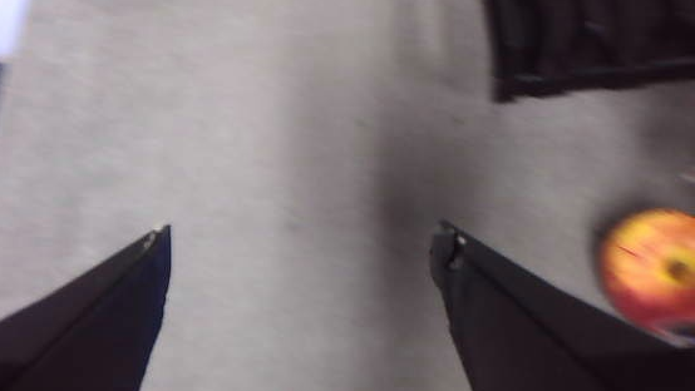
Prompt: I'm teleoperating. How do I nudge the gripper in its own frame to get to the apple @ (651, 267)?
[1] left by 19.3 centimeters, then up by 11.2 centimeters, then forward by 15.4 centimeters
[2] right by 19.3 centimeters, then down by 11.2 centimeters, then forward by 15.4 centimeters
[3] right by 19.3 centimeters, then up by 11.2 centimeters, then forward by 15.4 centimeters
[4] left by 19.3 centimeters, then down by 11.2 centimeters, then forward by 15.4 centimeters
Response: [2] right by 19.3 centimeters, then down by 11.2 centimeters, then forward by 15.4 centimeters

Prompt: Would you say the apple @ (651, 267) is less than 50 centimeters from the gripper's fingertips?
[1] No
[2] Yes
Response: [2] Yes

